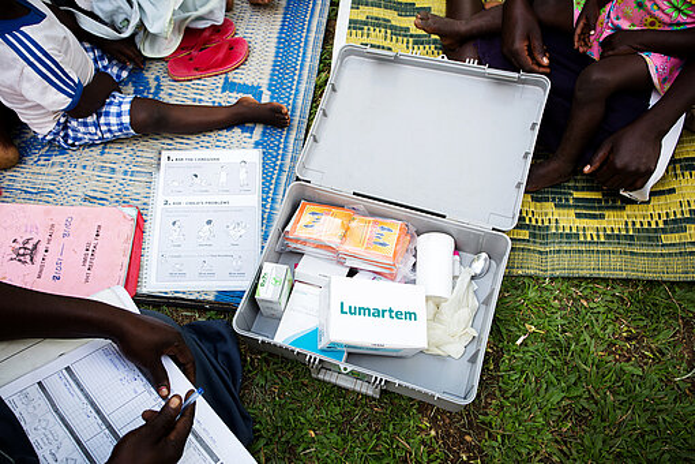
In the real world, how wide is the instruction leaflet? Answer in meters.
0.22
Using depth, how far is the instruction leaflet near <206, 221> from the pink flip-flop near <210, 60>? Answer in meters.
0.41
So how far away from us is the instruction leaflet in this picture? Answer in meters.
1.25
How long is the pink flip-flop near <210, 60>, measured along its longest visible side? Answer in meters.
0.19
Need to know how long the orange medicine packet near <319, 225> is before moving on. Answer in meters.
0.12
